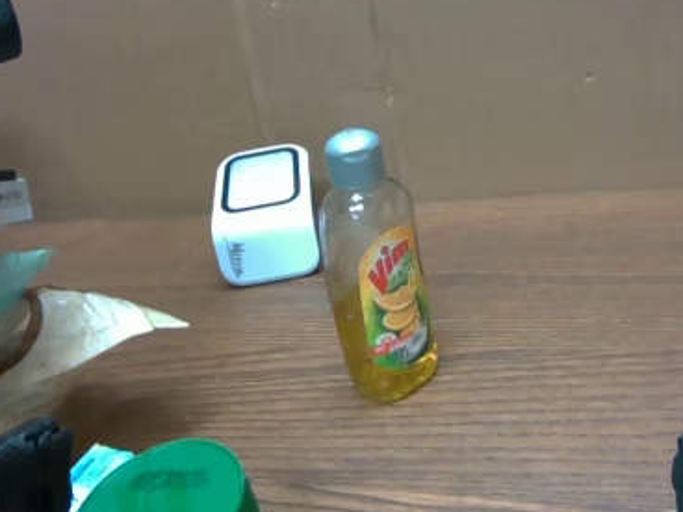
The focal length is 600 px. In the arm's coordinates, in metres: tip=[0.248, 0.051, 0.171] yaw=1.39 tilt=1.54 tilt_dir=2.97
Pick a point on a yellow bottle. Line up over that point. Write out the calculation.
Yellow bottle: pixel (366, 216)
Where the gripper would land: below the image
Gap right in the image ≈ -0.024 m
Gap up in the image ≈ 0.229 m
Image right, in the arm's axes = (cos(yaw), sin(yaw)) = (cos(1.39), sin(1.39)) = (0.180, 0.984)
Image up, in the arm's axes = (-sin(yaw), cos(yaw)) = (-0.984, 0.180)
Move = gap right × image right + gap up × image up = -0.024 × (0.180, 0.984) + 0.229 × (-0.984, 0.180) = (-0.230, 0.018) m
New position = tip + move = (0.248, 0.051) + (-0.230, 0.018) = (0.018, 0.069) m
Distance to move = √((-0.230)² + 0.018²) = 0.231 m
Already lined up (within 0.02 m)? 0.231 ≥ 0.02, so no
